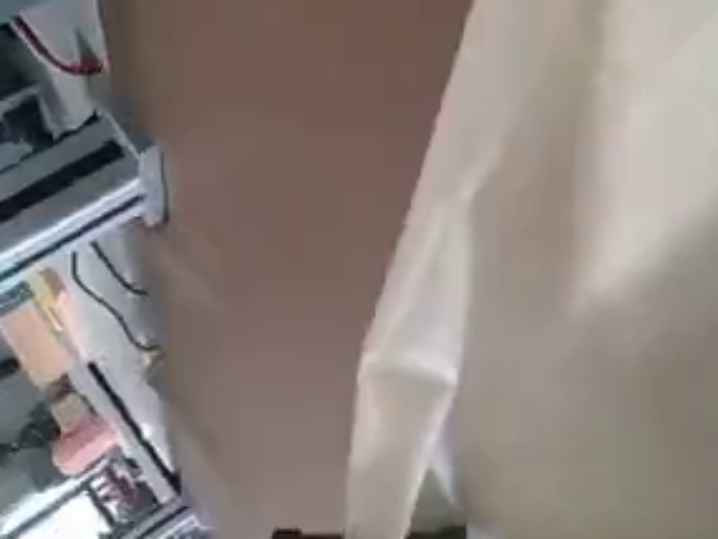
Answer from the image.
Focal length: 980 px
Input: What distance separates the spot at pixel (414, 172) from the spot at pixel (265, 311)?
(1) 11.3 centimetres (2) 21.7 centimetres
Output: (2) 21.7 centimetres
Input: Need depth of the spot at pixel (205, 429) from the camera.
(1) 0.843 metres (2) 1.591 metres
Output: (1) 0.843 metres
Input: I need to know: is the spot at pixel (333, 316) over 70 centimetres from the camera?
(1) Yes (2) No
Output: (2) No
